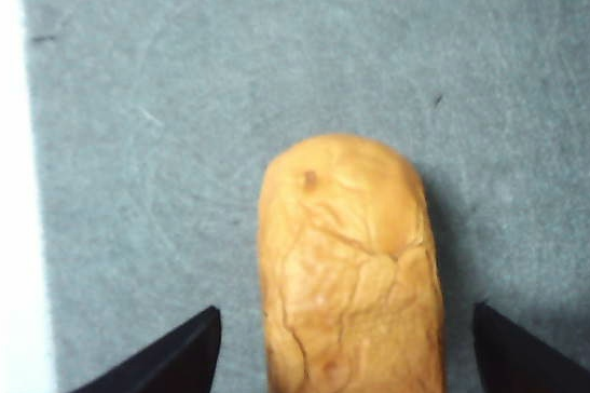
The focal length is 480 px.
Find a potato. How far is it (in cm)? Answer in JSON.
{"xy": [351, 287], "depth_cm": 11.6}
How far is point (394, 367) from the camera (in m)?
0.114
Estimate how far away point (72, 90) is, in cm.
17.4
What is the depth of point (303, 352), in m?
0.115
